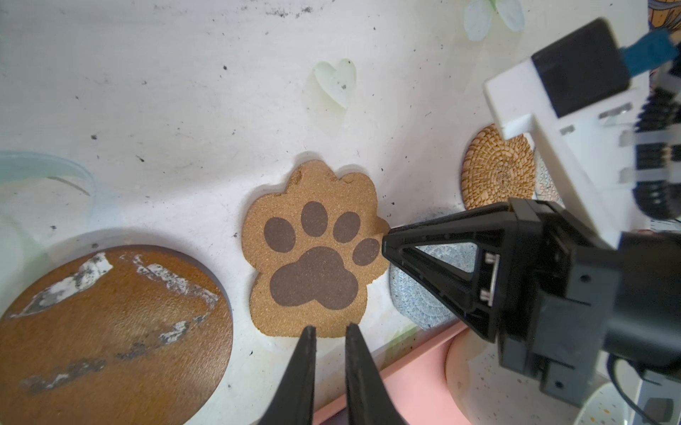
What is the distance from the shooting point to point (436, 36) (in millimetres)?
212

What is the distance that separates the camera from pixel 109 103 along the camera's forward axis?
0.133 m

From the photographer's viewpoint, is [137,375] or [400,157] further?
[400,157]

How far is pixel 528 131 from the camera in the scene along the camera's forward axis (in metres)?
0.124

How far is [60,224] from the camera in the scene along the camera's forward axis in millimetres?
128

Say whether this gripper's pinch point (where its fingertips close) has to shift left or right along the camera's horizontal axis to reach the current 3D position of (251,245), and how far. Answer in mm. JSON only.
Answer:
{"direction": "left", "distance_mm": 55}

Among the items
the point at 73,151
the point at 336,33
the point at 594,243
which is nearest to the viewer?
the point at 594,243

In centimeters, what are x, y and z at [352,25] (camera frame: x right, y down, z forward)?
(1.5, -12.9, 18.3)

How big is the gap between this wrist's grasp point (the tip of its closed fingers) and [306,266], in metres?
0.082

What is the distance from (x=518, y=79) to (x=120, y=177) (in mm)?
218

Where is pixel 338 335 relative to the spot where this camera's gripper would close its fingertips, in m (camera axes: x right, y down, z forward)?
(0.004, 0.047, 0.096)

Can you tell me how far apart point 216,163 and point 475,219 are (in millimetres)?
164

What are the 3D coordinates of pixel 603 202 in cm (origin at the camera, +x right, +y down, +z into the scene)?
(12.0, -0.1, 10.6)

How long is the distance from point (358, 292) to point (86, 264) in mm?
167

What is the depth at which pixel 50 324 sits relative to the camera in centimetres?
12.1

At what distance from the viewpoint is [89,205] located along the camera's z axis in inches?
5.21

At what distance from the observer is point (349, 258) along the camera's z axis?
0.187 m

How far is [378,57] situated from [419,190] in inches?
4.32

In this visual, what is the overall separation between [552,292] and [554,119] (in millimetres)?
74

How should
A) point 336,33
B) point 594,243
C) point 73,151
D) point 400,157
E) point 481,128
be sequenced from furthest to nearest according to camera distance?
1. point 481,128
2. point 400,157
3. point 336,33
4. point 73,151
5. point 594,243

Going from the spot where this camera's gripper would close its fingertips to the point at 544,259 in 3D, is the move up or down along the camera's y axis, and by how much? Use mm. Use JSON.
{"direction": "up", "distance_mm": 26}

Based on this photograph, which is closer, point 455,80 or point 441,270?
point 441,270

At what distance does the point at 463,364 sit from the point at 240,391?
7.33 inches

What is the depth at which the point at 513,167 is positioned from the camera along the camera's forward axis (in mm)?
255

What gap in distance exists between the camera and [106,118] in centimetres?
13.3

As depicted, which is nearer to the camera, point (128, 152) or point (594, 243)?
point (594, 243)

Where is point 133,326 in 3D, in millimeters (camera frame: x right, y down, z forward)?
(-111, 63, 133)
